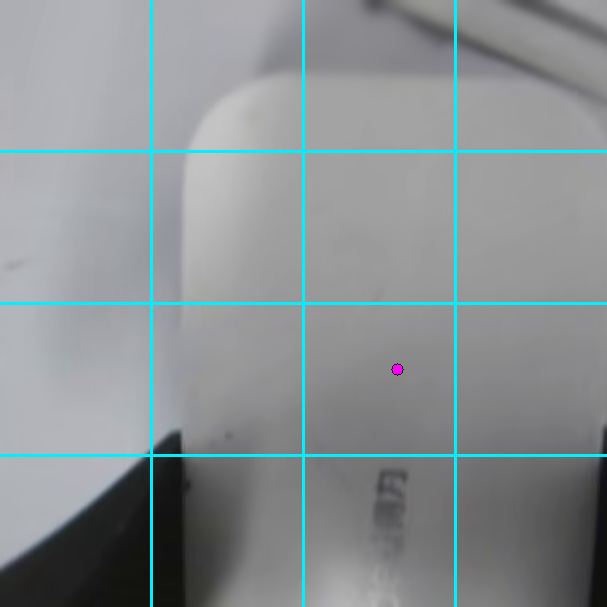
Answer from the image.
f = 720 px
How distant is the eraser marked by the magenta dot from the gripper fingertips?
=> ~27 millimetres
